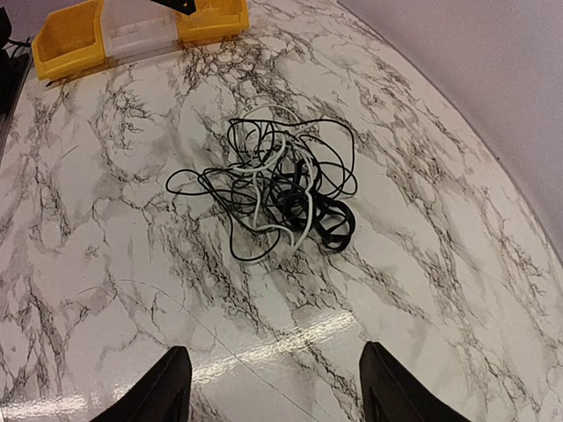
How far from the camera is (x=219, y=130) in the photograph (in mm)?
351

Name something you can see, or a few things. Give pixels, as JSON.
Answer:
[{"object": "cables", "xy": [274, 186]}]

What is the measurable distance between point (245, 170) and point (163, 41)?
0.29m

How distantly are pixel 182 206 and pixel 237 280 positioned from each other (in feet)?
0.31

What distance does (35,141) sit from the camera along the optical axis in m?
0.32

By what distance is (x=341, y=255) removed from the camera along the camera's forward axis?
0.932 feet

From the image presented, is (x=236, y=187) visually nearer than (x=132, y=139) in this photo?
Yes

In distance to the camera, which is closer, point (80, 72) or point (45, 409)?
point (45, 409)

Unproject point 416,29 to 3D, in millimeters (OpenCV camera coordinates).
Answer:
(276, -347, 473)

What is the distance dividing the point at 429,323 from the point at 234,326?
0.18m

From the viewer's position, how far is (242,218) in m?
0.29

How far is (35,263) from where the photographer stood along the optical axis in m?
0.24

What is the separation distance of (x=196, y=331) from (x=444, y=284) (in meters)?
0.25

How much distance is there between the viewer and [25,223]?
26.2 cm

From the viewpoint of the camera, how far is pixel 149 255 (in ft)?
0.87

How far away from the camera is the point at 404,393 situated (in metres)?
0.06

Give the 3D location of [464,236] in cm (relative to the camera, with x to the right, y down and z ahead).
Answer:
(22.3, 3.2, 30.9)

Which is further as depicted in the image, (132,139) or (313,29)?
(313,29)
